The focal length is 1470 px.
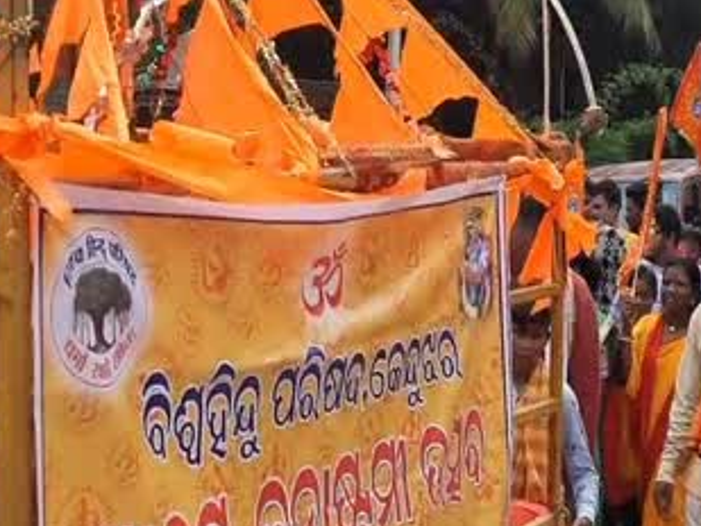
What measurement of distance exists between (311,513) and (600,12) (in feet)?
75.2

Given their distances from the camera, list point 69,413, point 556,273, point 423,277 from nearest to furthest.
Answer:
1. point 69,413
2. point 423,277
3. point 556,273

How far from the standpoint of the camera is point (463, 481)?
3.07 meters

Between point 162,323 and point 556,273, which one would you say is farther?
point 556,273

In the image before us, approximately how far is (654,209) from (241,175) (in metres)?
7.05

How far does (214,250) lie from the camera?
2.24 meters

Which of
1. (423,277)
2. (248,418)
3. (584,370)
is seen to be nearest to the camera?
(248,418)

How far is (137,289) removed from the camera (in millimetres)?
2081

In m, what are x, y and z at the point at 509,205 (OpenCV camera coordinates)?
(0.38, -0.14, 3.52)

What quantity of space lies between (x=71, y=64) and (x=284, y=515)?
4.41 feet

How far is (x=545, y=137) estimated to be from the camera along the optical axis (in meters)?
3.73

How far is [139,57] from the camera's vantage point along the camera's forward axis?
3.37 meters

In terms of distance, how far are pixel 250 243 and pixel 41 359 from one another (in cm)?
51

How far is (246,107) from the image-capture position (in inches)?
121

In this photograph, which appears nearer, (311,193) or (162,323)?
(162,323)

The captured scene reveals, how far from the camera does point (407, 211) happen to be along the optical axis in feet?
9.44

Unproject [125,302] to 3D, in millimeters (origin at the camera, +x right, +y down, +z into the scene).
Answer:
(-311, 55, 2058)

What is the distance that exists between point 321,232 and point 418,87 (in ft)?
5.40

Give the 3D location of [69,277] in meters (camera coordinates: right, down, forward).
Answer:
(-0.37, 0.02, 1.95)

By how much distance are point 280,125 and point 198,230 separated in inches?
28.2

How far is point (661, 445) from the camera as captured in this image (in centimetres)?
603

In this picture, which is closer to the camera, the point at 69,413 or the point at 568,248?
the point at 69,413

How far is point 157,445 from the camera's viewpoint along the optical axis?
2108mm
